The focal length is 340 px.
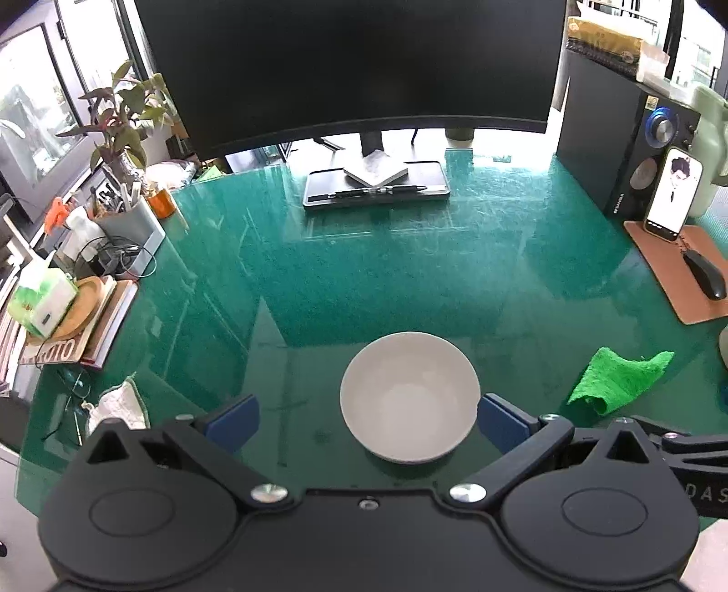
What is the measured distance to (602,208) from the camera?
0.434 metres

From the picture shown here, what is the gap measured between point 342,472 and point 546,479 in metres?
0.245

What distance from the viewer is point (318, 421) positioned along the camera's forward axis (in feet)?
0.990

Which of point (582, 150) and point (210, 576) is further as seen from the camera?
point (582, 150)

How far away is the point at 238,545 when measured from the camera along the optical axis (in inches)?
1.74

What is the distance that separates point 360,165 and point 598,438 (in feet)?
1.699

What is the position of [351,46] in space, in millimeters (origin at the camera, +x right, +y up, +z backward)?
(-22, 321, -312)

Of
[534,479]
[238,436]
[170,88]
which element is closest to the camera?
[534,479]

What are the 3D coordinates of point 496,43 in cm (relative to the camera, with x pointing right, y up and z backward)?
(15.6, 33.5, -29.5)

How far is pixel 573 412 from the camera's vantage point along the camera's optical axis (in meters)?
0.276

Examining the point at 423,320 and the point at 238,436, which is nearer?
the point at 238,436

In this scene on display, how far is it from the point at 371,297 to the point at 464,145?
0.498m

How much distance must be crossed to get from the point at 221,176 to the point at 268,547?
69.5 cm

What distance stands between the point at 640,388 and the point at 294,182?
57.6 centimetres

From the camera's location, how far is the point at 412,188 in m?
0.468

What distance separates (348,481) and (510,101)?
49.1 cm

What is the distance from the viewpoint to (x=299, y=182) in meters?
0.539

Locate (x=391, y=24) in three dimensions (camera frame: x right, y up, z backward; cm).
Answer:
(2.5, 33.8, -28.6)

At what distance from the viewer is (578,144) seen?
1.503 feet

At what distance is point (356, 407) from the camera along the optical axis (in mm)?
263

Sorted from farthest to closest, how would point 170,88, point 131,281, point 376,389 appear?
point 131,281, point 170,88, point 376,389

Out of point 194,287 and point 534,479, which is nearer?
point 534,479

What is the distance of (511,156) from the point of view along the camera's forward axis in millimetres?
544
